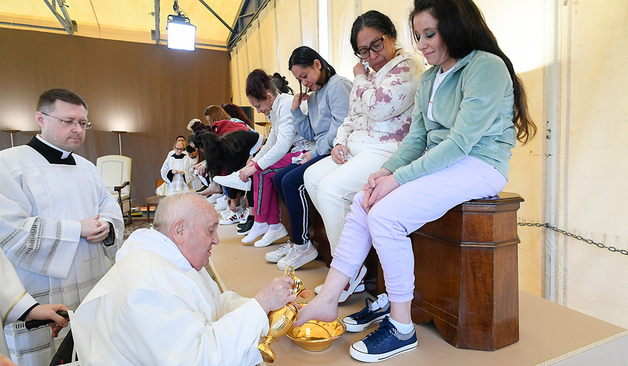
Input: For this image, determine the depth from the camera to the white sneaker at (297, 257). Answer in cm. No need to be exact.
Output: 212cm
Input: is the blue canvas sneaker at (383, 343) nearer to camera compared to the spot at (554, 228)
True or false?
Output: true
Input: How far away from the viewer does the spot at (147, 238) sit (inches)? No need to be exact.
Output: 49in
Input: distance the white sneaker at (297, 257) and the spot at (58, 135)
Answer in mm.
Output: 1201mm
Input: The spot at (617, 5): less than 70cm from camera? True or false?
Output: false
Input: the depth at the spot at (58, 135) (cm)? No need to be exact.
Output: 189cm
